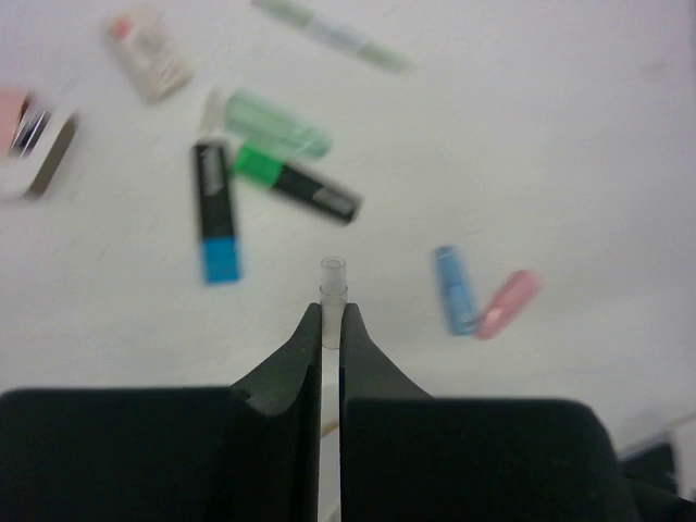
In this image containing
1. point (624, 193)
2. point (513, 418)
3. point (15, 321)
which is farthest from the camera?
point (624, 193)

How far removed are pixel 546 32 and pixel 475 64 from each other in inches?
4.24

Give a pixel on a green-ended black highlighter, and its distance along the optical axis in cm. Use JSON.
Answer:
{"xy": [296, 183], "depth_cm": 33.2}

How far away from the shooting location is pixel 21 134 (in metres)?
0.258

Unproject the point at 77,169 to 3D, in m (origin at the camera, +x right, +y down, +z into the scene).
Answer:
(-0.191, -0.066, 0.289)

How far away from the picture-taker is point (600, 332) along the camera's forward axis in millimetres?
476

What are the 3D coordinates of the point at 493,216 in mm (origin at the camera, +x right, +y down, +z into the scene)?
(138, -47, 421)

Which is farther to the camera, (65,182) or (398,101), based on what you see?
(398,101)

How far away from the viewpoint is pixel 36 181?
0.861 feet

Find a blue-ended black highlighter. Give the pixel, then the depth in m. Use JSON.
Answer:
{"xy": [219, 212], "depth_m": 0.310}

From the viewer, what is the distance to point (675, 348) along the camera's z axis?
52.6cm

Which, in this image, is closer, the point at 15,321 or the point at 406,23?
the point at 15,321

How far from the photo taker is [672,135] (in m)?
0.528

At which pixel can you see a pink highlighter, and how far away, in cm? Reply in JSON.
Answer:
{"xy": [508, 301], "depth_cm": 41.5}

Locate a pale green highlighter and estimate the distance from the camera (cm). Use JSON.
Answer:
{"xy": [277, 124], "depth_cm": 33.0}

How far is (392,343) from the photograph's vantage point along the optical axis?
1.240 ft

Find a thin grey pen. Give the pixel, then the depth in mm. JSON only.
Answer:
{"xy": [332, 33], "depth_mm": 360}

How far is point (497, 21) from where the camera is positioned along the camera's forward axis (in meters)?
0.427

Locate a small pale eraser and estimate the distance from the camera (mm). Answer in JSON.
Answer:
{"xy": [147, 52], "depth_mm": 292}

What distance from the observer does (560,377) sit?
45.2 cm

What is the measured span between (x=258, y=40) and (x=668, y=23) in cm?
52.2

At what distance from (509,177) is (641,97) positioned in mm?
234
